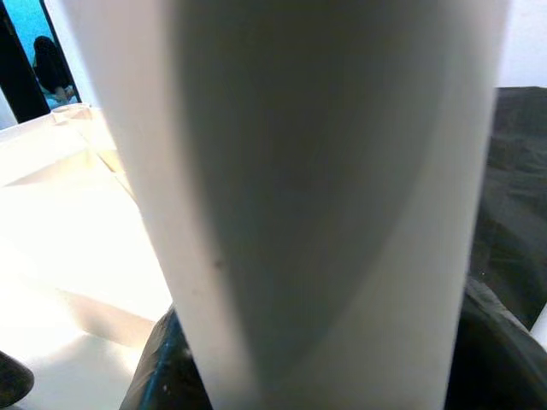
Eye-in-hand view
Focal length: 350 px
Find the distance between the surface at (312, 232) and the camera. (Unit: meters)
0.047 meters
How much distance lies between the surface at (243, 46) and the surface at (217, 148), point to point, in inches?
0.5 inches
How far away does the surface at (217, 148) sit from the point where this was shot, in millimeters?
43 millimeters
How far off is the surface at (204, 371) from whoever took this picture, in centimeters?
6.1 centimeters
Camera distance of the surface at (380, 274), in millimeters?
52 millimeters
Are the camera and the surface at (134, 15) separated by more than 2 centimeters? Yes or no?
Yes
